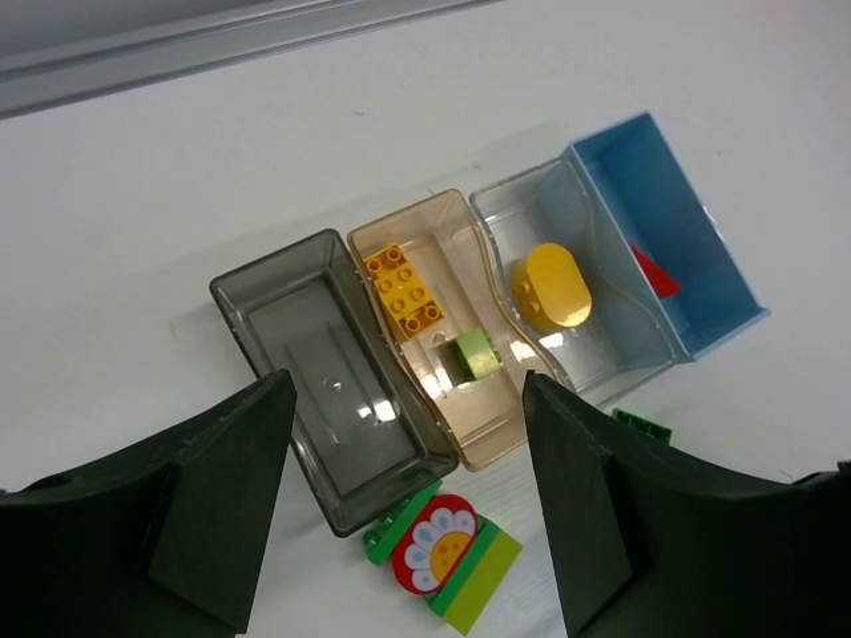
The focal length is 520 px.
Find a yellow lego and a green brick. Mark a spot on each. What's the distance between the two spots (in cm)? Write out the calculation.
Yellow lego: pixel (406, 298), depth ≈ 35.6 cm
Green brick: pixel (382, 538), depth ≈ 31.3 cm
Offset across the image ≈ 14.7 cm
Depth offset = 35.6 − 31.3 = 4.3 cm
Distance = √(offset across the image² + depth offset²) = √(14.7² + 4.3²) = 15.3 cm
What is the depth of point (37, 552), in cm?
5.4
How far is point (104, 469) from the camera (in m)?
0.081
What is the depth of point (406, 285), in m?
0.358
